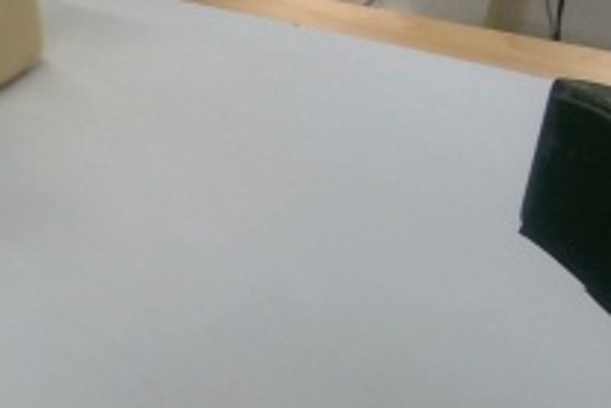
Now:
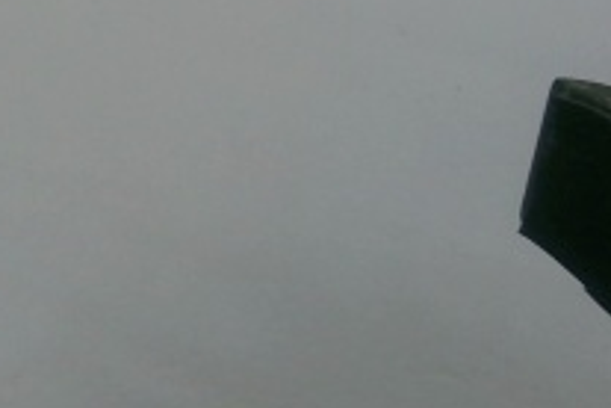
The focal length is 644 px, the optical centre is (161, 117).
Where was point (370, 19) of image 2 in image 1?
out of view
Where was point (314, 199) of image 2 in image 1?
out of view
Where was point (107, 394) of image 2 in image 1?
out of view
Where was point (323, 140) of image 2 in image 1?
out of view
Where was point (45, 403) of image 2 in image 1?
out of view
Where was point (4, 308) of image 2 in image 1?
out of view
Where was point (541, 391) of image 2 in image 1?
out of view
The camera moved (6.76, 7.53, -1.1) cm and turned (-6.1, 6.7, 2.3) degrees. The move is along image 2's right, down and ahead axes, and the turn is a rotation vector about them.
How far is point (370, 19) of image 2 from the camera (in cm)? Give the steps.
Same point in image 1: out of view, so can't triangulate
Estimated depth: about 28.2 cm
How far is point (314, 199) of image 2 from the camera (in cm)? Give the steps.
Same point in image 1: out of view, so can't triangulate
Estimated depth: about 19.8 cm
